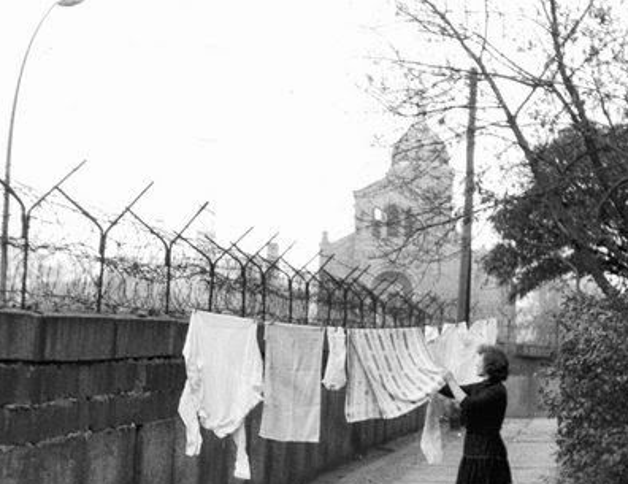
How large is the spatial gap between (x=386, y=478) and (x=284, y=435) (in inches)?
208

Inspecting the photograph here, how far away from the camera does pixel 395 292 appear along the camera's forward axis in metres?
21.6

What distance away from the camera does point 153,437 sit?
10224 millimetres

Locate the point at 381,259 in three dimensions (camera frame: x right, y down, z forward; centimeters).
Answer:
(77, 20, 1507)

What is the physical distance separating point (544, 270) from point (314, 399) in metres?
8.21

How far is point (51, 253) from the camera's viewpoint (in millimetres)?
8665

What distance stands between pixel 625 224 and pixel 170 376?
5919mm

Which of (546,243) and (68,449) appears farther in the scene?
(546,243)

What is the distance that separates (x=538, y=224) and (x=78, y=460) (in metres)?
7.61

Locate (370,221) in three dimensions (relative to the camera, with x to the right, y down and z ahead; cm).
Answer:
(66, -24, 1558)

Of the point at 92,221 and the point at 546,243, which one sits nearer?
the point at 92,221

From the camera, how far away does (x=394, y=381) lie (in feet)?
46.1

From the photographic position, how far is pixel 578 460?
930cm

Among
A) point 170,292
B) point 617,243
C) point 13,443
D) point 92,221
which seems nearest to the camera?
point 13,443

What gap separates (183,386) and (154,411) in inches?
28.5

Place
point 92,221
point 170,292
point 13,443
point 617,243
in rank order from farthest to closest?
point 617,243, point 170,292, point 92,221, point 13,443

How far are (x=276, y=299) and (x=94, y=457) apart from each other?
5296 mm

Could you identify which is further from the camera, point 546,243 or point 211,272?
point 546,243

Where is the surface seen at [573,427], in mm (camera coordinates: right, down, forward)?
(1874, 1340, 9475)

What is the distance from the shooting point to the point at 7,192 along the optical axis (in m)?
8.00

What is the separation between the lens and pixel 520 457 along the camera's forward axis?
772 inches

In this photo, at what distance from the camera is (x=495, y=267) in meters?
20.2

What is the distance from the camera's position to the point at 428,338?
697 inches
